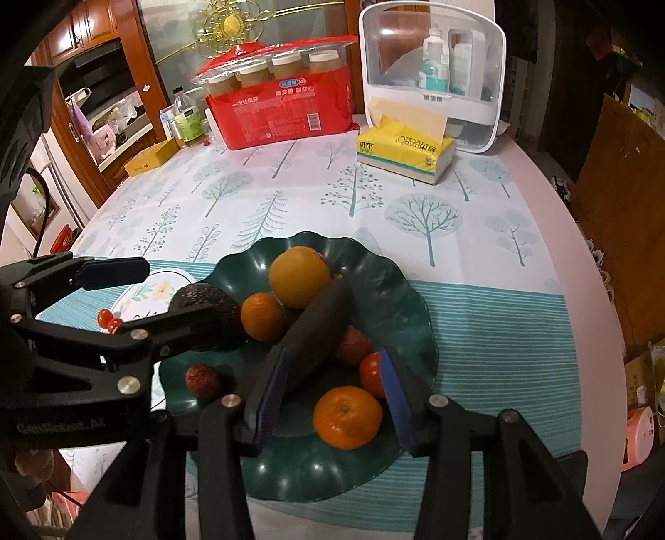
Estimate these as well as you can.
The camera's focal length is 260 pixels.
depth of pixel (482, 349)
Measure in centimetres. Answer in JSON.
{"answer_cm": 19.3}
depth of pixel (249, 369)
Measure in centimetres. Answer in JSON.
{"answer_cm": 20.2}
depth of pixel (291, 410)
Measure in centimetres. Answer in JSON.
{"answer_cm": 17.9}
